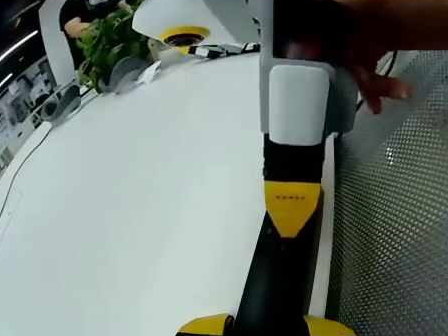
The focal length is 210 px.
Operator: If I'm looking through this camera, how far away is the white table at column 137, row 214?
Robot: 18.2 centimeters
Operator: What's the range from the camera to the long black remote at column 277, row 274?
Robot: 10.9 centimeters
Operator: Please compute the straight-line distance between the long black remote at column 277, row 274 and the spot at column 350, row 214.
Robot: 7.4 centimeters
Operator: please estimate depth for the spot at column 350, row 214
Robot: 13.3 centimeters
Operator: Which is farther from the spot the photo was taken from, the spot at column 181, row 280 or the spot at column 297, row 137?
Robot: The spot at column 181, row 280
Operator: Compute the depth of the spot at column 143, row 66 in camera coordinates.
Robot: 50.5 centimeters
